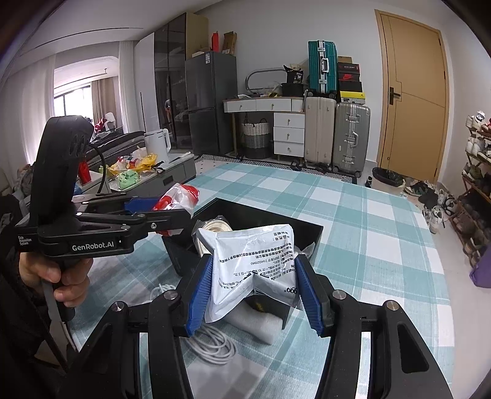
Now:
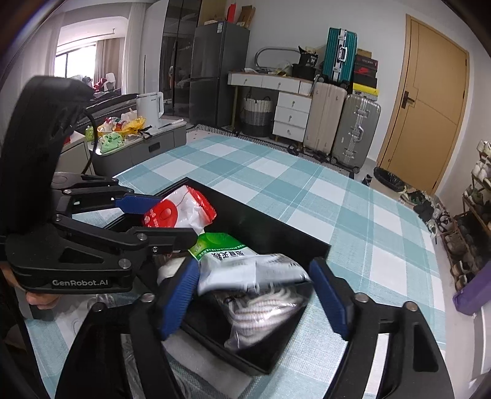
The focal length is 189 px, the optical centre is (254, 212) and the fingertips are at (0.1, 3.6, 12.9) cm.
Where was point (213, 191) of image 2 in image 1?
[232, 203]
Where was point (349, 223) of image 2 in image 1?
[346, 217]
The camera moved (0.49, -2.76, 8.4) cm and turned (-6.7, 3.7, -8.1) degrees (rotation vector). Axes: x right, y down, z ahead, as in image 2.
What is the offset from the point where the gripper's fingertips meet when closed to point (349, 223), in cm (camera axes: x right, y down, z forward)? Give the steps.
In image 1: (346, 217)
Lens distortion: small
Corrected for the turn = (346, 217) rotated by (6.7, -3.7, 8.1) degrees = (331, 207)
Parallax in x = 331 - 349 = -18 px
Pixels from centre = 331 - 254 = 77 px
Depth = (focal length * move right - pixels from centre * move ahead) / parallax = (189 * 0.49 - 77 * 8.4) / (-18) = (92.61 - 646.8) / (-18) = -554.19 / (-18) = 30.8 cm
Right of the camera ≈ 17.0 cm
Down from the camera ≈ 1.9 cm
From the fingertips = (right, down, depth) - fingertips = (17.0, 1.9, 30.8) - (0.1, 3.6, 12.9) = (16.9, -1.7, 17.9) cm
Between the fingers? no
